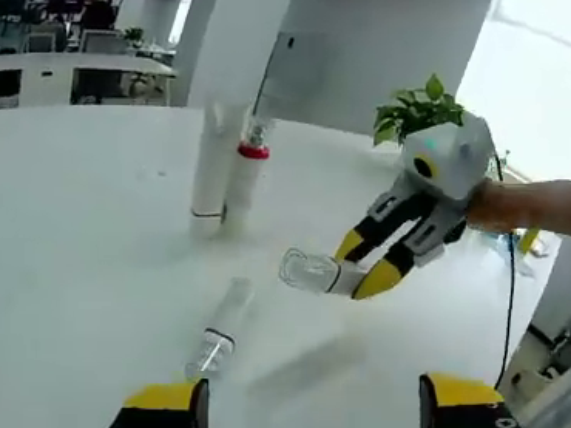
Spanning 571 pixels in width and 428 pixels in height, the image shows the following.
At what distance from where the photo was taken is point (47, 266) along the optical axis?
0.948 ft

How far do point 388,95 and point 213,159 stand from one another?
266.4 centimetres

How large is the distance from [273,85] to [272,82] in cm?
4.7

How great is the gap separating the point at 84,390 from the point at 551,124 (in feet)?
8.609

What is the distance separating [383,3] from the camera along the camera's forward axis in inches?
100.94

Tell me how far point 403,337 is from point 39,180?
23.52 inches

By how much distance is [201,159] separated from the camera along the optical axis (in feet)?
1.274

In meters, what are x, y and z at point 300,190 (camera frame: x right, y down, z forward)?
(0.030, -0.048, 0.682)

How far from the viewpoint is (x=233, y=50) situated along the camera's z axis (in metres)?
2.573

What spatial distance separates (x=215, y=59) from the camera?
253.8 centimetres

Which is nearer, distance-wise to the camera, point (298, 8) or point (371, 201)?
point (371, 201)

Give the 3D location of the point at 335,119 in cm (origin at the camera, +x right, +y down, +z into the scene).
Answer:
(48.5, -93.2, 310.6)

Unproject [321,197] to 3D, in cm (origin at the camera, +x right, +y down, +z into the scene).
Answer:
(7.6, -3.6, 68.7)

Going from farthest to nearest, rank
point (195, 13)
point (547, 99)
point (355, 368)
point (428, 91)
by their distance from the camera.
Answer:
point (195, 13)
point (547, 99)
point (428, 91)
point (355, 368)

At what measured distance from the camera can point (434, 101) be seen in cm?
107.1

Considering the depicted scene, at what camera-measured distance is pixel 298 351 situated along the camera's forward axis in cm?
30.1

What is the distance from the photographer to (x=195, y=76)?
252.7 cm

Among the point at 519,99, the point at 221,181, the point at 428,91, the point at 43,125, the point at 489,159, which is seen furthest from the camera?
the point at 519,99

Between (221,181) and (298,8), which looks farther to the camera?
(298,8)

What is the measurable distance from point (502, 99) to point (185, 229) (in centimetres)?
246.9

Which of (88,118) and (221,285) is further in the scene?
(88,118)

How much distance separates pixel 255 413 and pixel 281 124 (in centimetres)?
116.5

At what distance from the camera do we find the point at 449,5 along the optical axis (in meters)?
2.097
